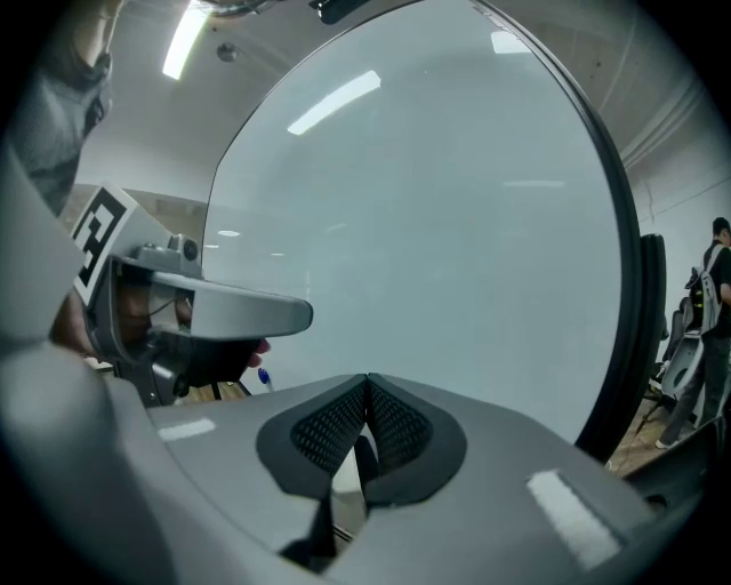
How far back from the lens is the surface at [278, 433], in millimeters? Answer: 48
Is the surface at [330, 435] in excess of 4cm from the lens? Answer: Yes.
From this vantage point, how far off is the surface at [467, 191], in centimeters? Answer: 11.1
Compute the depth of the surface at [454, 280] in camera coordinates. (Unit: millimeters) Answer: 126
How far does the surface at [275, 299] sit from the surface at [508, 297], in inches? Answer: 6.2
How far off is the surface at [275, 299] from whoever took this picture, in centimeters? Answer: 9.8
